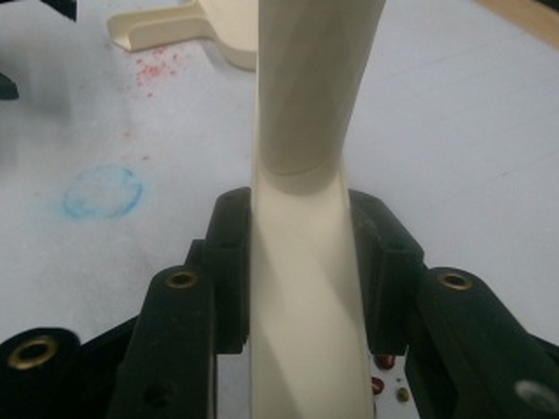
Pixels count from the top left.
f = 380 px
Input: Next, the distance between the cream brush handle at pixel (306, 157) and the spot at (53, 280).
Output: 16.8 centimeters
Input: distance from camera to the cream brush handle at pixel (306, 157)?
Output: 9.9 centimeters
Input: Which sits closer to the camera, the spot at (23, 74) or the spot at (545, 318), in this frame?
Output: the spot at (545, 318)
Input: Which is nearest the camera out of the spot at (269, 295) and the spot at (481, 254)?
Output: the spot at (269, 295)
Input: The spot at (23, 74) from the spot at (545, 318), distance?
Output: 39.8 centimeters
